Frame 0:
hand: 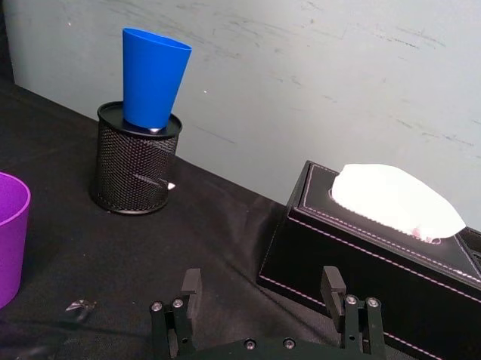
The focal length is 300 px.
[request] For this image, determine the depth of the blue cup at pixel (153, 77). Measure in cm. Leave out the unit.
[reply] 26.2
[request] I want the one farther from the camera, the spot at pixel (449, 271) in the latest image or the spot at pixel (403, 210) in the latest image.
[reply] spot at pixel (403, 210) in the latest image
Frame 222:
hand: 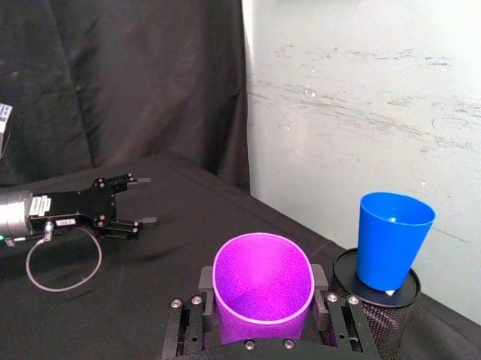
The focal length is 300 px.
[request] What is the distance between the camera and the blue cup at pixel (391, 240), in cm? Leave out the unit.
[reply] 25.4
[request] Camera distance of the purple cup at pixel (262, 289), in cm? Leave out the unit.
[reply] 17.4
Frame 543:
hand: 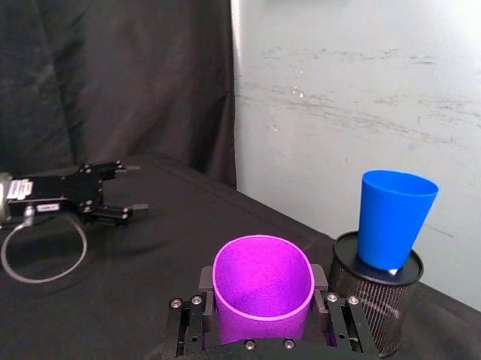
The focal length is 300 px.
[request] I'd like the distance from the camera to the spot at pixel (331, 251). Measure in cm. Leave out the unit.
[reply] 46.1
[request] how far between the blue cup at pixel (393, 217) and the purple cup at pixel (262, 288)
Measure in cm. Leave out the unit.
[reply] 14.4
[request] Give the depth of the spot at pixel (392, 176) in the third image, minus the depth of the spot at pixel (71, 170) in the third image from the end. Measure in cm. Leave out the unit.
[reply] -5.8
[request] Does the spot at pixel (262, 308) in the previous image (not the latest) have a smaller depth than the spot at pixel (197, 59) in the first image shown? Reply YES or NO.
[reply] YES
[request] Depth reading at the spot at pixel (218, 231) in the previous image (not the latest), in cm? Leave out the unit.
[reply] 54.0
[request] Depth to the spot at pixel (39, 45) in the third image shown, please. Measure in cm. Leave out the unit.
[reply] 66.4
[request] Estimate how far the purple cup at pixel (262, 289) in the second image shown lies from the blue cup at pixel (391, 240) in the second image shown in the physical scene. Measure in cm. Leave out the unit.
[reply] 14.2
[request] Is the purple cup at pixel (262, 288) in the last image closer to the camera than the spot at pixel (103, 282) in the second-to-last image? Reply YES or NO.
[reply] YES
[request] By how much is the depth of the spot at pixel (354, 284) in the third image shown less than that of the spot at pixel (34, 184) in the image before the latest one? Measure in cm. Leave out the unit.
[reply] 45.1
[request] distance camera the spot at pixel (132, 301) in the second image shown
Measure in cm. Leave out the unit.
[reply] 39.3
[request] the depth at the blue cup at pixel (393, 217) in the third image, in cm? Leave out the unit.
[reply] 25.2
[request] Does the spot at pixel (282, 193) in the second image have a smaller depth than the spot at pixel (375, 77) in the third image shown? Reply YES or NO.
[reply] NO
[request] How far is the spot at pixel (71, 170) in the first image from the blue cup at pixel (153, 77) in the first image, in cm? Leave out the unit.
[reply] 17.5
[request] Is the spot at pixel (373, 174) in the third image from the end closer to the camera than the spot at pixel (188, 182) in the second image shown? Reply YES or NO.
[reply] YES
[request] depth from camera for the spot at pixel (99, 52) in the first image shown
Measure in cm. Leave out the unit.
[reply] 75.1
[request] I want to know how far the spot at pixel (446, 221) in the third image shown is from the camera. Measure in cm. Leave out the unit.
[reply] 59.8
